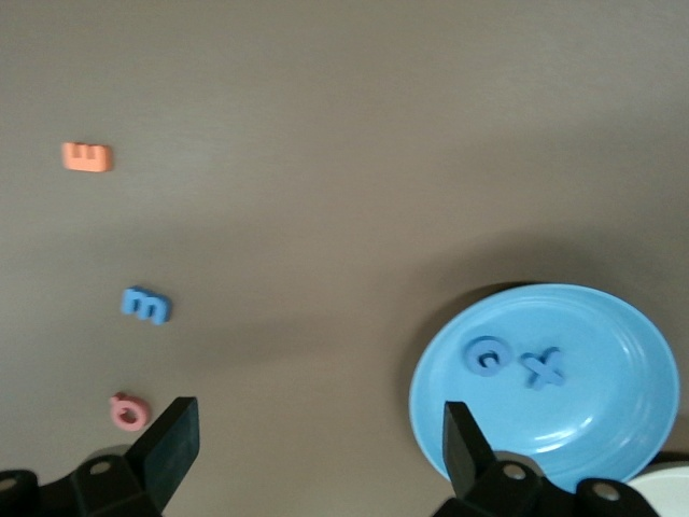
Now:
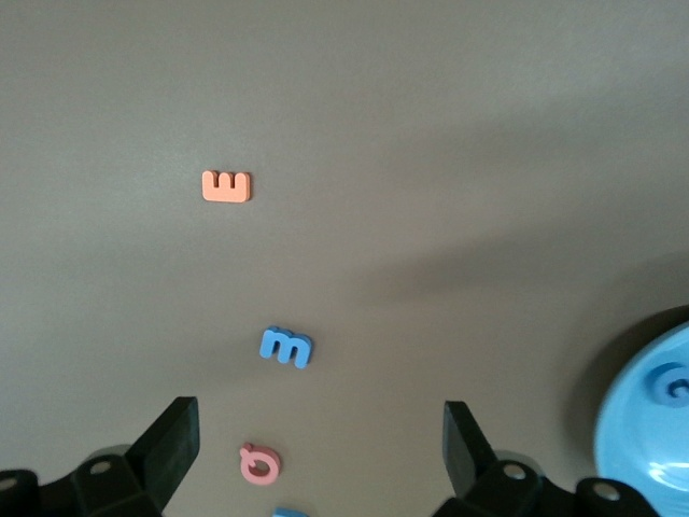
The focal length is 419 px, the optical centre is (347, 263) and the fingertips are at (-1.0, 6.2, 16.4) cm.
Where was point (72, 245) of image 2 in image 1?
out of view
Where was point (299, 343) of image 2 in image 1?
[157, 301]
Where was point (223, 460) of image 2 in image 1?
[95, 408]
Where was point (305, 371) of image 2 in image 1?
[163, 327]
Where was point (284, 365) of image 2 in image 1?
[143, 321]
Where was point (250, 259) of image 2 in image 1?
[111, 224]
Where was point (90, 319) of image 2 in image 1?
out of view
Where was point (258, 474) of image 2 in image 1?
[128, 421]
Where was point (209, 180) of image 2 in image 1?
[71, 151]
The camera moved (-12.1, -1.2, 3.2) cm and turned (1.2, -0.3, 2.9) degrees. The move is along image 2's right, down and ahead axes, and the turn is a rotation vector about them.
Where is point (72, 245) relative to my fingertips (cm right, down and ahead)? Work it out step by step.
Match in image 1: out of view, so can't triangulate
Depth: about 31.5 cm
Right of the camera: about -21.0 cm
Down from the camera: about -1.4 cm
From the fingertips = (right, down, depth) - fingertips = (-21.0, -1.4, 31.5) - (-1.0, 6.2, 16.4) = (-20.0, -7.6, 15.1) cm
Would closing now pinch that exact spot? no
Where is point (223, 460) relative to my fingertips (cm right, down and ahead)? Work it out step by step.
Match in image 1: (95, 408)
Lens distortion: small
Corrected for the turn = (95, 408) rotated by (-1.2, 0.3, -2.9) degrees = (104, 430)
Parallax in x = 104 - 223 = -119 px
Pixels from centre = 104 - 347 = -243 px
Depth = (focal length * move right - pixels from centre * move ahead) / parallax = (419 * (-12.1) - (-243) * 3.2) / (-119) = (-5069.9 - (-777.6)) / (-119) = -4292.3 / (-119) = 36.1 cm
Right of the camera: about -10.8 cm
Down from the camera: about 17.2 cm
From the fingertips = (right, down, depth) - fingertips = (-10.8, 17.2, 36.1) - (-1.0, 6.2, 16.4) = (-9.8, 11.0, 19.7) cm
Would closing now pinch that exact spot? no
